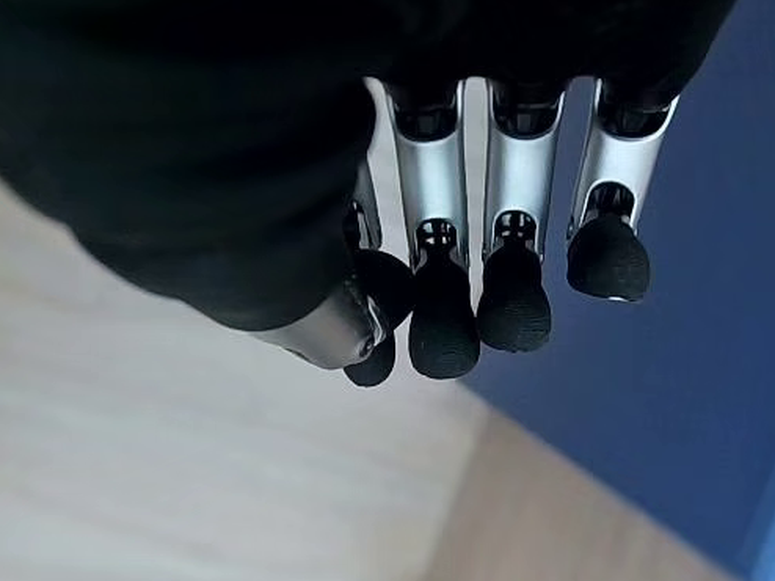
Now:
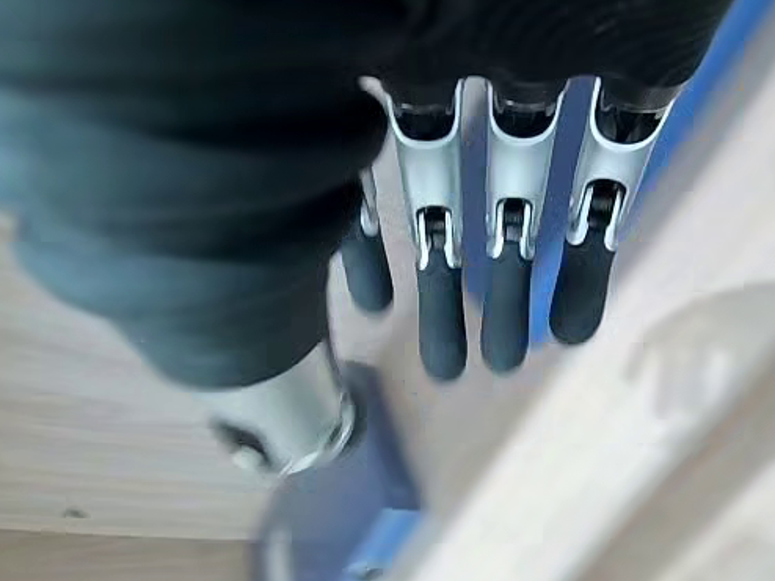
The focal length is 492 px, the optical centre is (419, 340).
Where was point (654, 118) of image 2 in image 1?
on the gripper
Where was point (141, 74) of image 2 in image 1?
on the gripper
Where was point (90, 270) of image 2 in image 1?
moved
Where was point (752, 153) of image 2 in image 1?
out of view
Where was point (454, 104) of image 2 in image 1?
on the gripper
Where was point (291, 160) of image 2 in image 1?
on the gripper
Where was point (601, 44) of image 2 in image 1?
on the gripper
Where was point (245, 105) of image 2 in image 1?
on the gripper
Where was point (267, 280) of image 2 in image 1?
on the gripper
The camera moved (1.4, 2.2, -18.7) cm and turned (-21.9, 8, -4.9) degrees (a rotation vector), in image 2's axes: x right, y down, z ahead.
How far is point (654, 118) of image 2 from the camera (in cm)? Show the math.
Same point in image 1: it moves with the camera, so can't triangulate
Depth ≈ 10.2 cm
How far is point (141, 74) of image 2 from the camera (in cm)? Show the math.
Same point in image 1: it moves with the camera, so can't triangulate
Depth ≈ 5.4 cm
